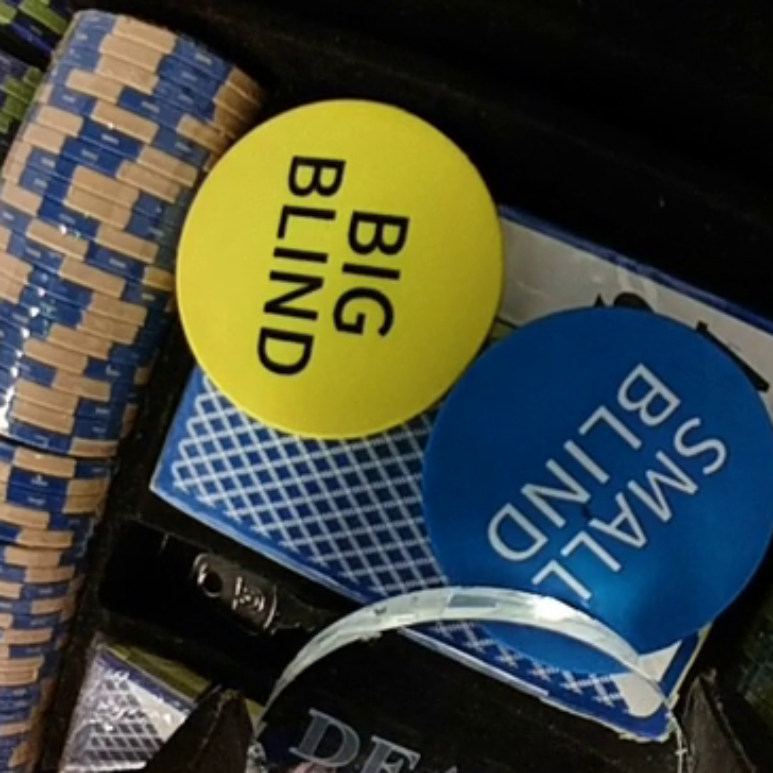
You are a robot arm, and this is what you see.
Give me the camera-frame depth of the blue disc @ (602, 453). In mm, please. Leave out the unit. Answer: 96
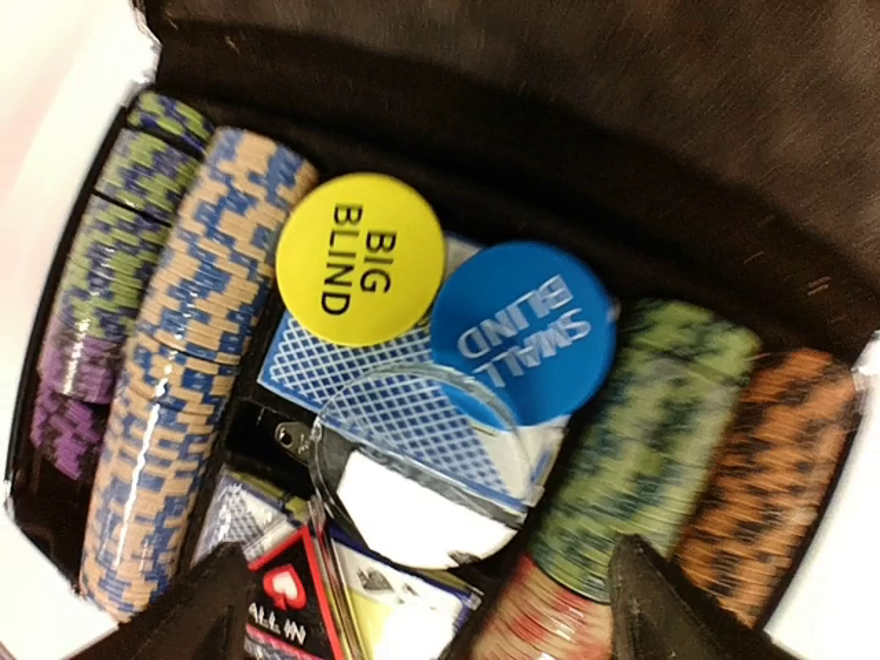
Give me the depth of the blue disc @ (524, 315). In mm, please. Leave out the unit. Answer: 124
